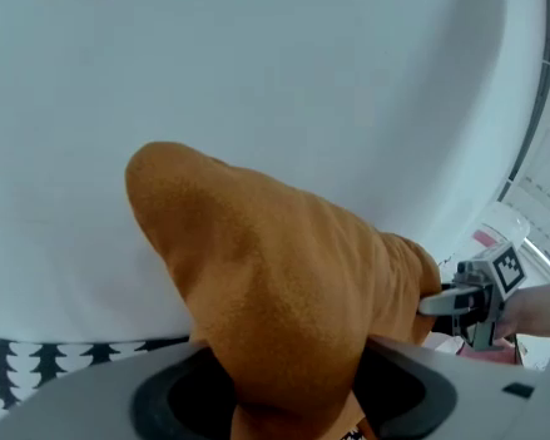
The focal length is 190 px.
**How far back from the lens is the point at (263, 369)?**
5.7 cm

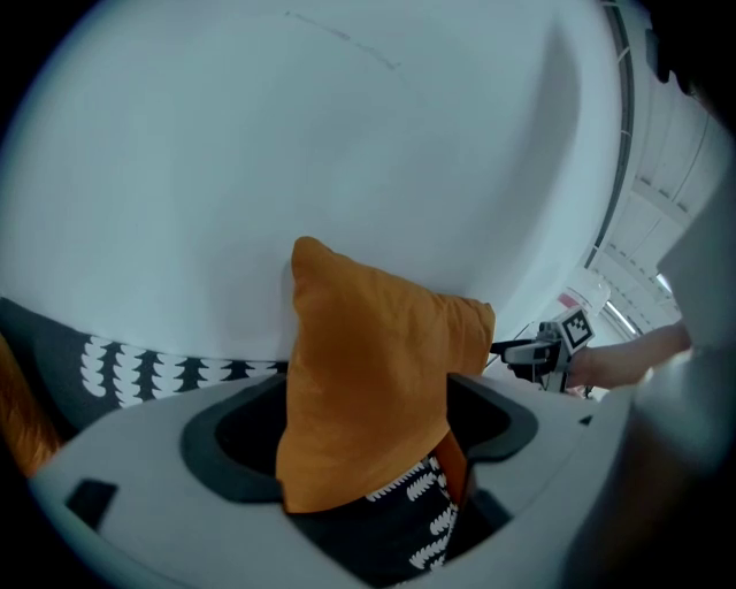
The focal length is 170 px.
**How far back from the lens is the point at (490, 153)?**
14.8 cm

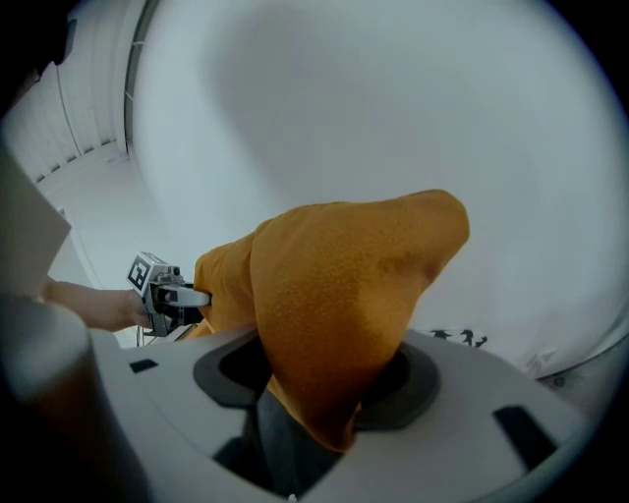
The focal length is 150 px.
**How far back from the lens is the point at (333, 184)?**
20.4 cm

